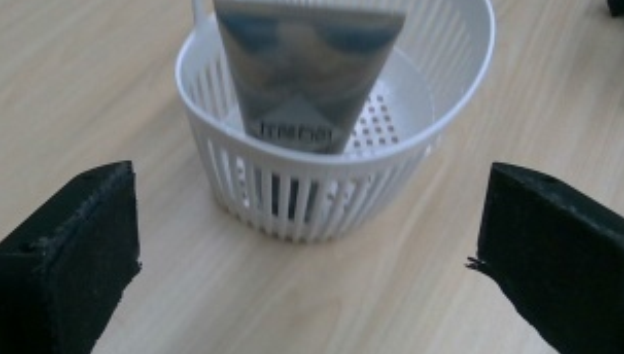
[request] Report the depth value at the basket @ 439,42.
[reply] approximately 10.2 inches
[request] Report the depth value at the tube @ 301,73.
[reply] approximately 6.2 inches
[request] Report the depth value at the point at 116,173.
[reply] approximately 3.4 inches
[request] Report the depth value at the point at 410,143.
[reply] approximately 6.8 inches
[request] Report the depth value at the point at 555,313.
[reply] approximately 3.3 inches
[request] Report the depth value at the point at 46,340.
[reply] approximately 2.5 inches
